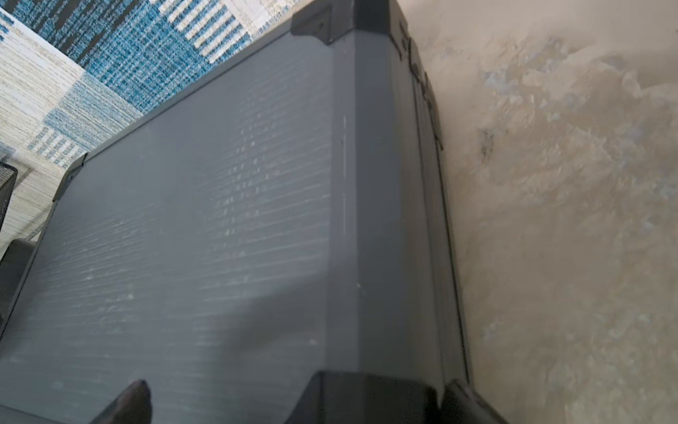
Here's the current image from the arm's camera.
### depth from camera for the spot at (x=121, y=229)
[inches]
7.5 in.

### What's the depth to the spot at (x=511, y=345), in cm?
16.6 cm.

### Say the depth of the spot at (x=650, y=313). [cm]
14.9 cm.

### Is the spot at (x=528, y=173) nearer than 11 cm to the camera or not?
No.

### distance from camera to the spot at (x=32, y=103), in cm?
44.7 cm.

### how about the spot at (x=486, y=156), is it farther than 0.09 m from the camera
Yes.

